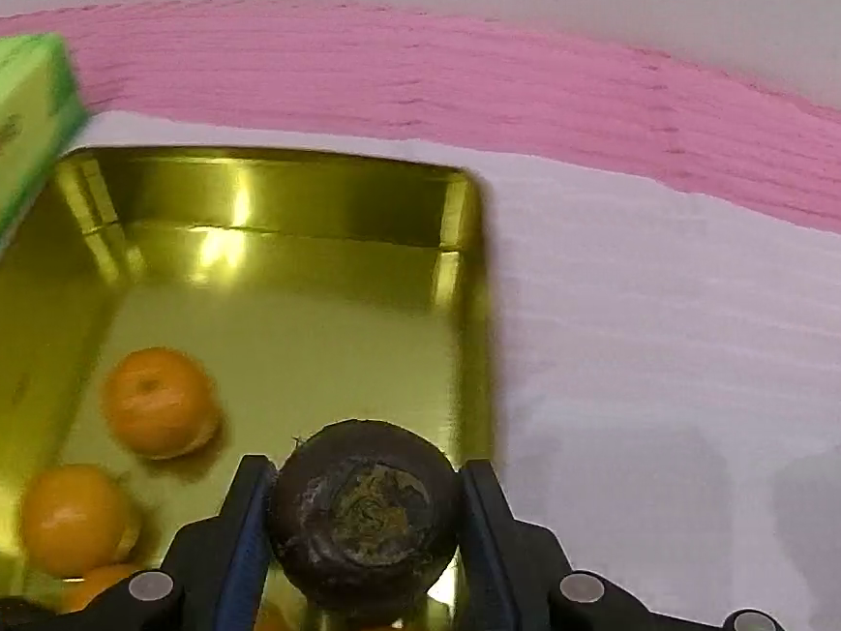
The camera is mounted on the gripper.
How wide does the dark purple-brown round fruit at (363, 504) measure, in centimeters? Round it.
4
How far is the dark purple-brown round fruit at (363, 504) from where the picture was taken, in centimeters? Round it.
10
